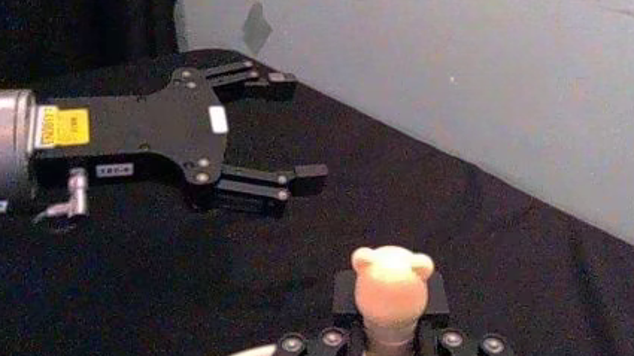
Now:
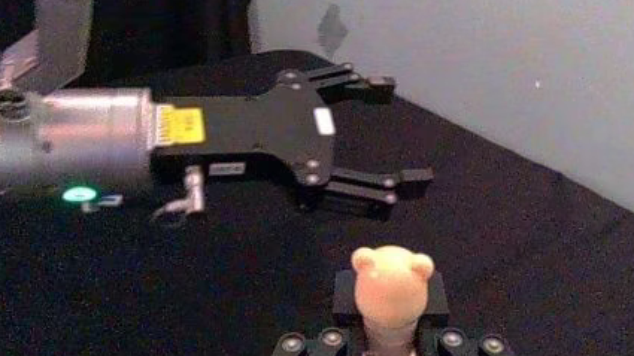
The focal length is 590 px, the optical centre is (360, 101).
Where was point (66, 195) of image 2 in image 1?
out of view
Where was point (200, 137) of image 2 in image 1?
[85, 139]
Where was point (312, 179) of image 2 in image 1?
[202, 178]
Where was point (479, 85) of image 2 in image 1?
[397, 81]
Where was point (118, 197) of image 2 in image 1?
[3, 203]
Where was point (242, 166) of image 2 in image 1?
[130, 166]
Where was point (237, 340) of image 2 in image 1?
[138, 343]
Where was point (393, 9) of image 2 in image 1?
[313, 8]
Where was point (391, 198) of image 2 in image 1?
[283, 195]
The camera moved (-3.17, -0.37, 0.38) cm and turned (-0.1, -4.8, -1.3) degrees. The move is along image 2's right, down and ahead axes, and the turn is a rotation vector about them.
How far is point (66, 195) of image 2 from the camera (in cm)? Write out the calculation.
Match in image 1: out of view, so can't triangulate
Estimated depth ≈ 28.6 cm
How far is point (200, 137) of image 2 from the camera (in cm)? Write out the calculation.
Match in image 1: (85, 139)
Lens distortion: small
With the camera's turn undone = (85, 139) rotated by (0.1, 4.8, 1.3) degrees = (142, 131)
Shift in x = 142 - 200 = -58 px
Pixels from centre = 142 - 360 = -218 px
Depth = (focal length · move right - pixels from centre · move ahead) / shift = (590 · (-3.17) - (-218) · 0.38) / (-58) = (-1870.3 - (-82.84)) / (-58) = -1787.46 / (-58) = 30.8 cm
